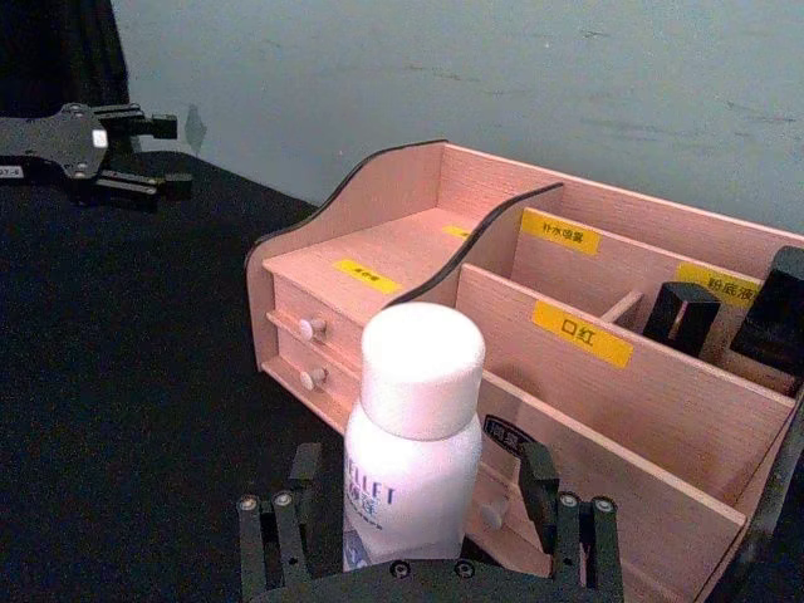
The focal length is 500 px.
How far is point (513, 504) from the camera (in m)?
0.234
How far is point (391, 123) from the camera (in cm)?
52.5
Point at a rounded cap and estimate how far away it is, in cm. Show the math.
Pixel: (422, 348)
Opposite edges: (364, 370), (482, 372)
Size in pixels = √((482 − 364)² + (372 − 370)²) = 118 px
True size ≈ 3.3 cm
Distance = focal length × true size ÷ size in pixels = 500 × 3.3 ÷ 118 = 14.0 cm
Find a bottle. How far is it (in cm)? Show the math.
Pixel: (411, 440)
Opposite edges: (346, 434), (480, 440)
Size in pixels = √((480 − 346)² + (440 − 434)²) = 134 px
True size ≈ 4.1 cm
Distance = focal length × true size ÷ size in pixels = 500 × 4.1 ÷ 134 = 15.3 cm
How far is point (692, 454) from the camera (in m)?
0.218
